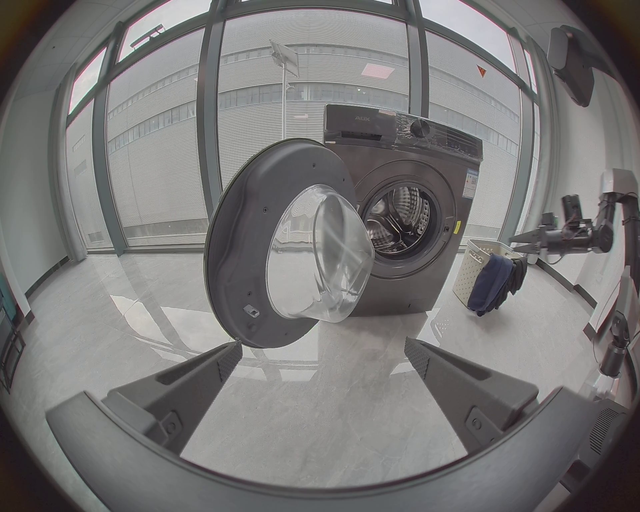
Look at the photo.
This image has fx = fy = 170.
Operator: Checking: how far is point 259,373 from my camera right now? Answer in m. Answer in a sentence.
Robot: Point 259,373 sits 0.548 m from the camera.
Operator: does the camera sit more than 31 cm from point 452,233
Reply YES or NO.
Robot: YES.
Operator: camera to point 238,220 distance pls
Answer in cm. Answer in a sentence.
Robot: Point 238,220 is at a depth of 20.6 cm.
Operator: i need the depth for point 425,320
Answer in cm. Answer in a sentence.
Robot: The distance between the lens and point 425,320 is 76.7 cm.
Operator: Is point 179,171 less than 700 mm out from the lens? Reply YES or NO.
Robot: NO.
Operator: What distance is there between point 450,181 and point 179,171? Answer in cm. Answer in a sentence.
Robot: Measured in 3D, the distance from point 450,181 to point 179,171 is 175.8 cm.
